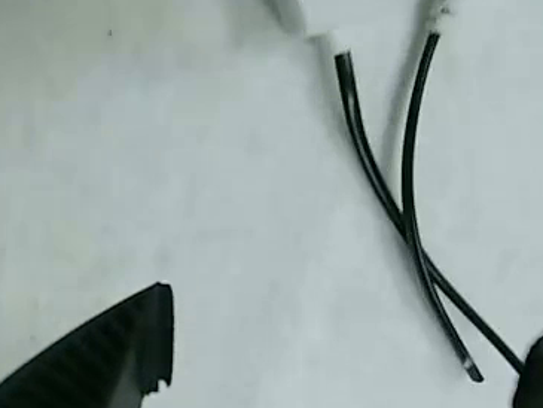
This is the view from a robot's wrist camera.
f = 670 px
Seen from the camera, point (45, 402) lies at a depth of 9 centimetres.
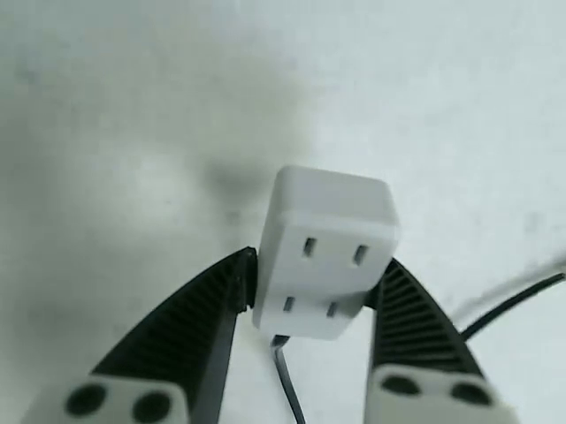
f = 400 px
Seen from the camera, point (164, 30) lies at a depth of 13 centimetres.
